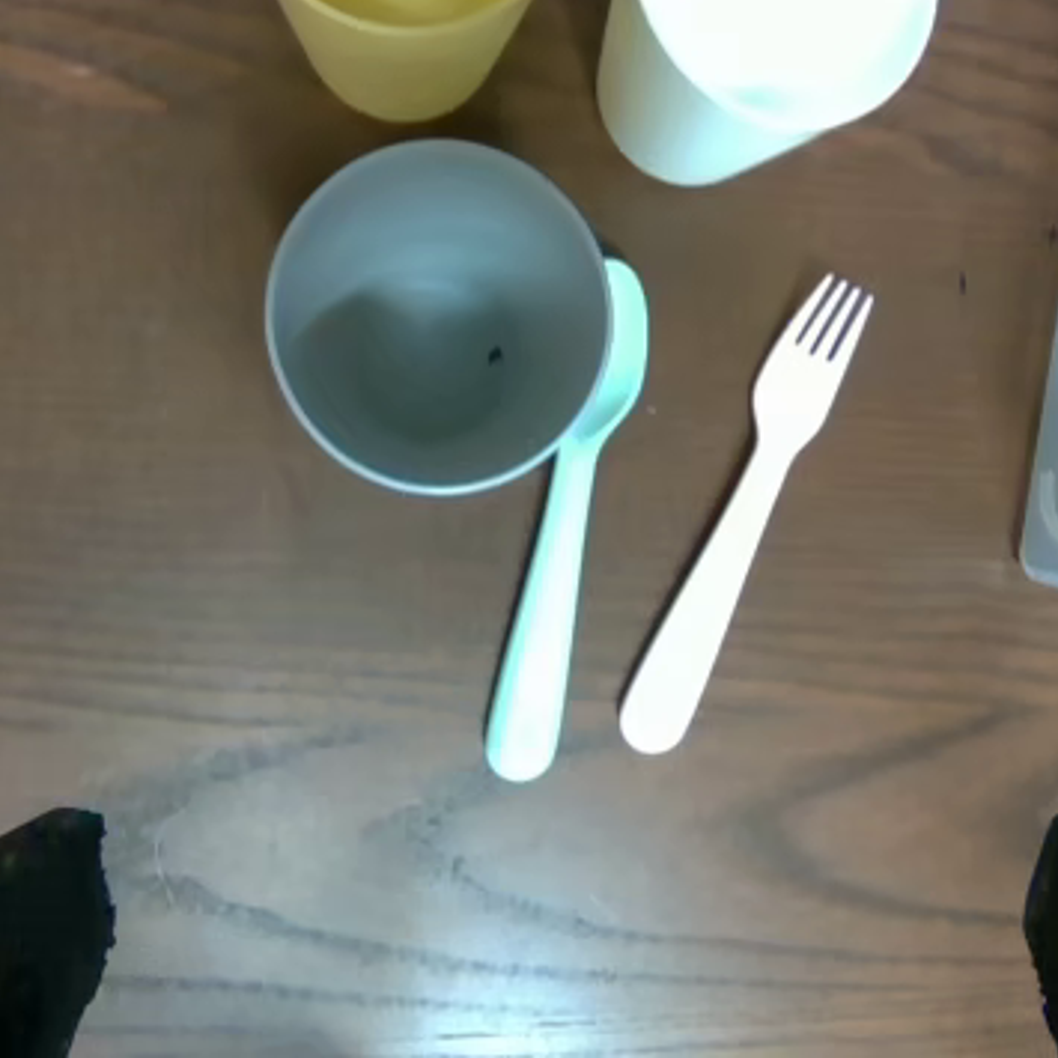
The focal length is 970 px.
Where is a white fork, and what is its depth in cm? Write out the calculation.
Position in the image: (809, 356)
Edges: (644, 752), (840, 281)
Size in the image = sqrt((840 - 644)**2 + (752 - 281)**2) = 510 px
True size ~ 16.4 cm
Depth = focal length * true size / size in the image = 970 * 16.4 / 510 = 31.2 cm
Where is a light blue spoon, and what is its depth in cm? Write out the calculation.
Position in the image: (531, 683)
Edges: (511, 780), (631, 272)
Size in the image = sqrt((631 - 511)**2 + (780 - 272)**2) = 522 px
True size ~ 16.0 cm
Depth = focal length * true size / size in the image = 970 * 16.0 / 522 = 29.7 cm
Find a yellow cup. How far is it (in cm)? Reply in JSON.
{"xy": [406, 43], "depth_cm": 21.8}
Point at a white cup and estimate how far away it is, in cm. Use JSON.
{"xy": [743, 70], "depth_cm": 22.2}
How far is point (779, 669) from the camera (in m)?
0.318
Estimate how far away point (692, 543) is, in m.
0.311
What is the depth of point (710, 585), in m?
0.308
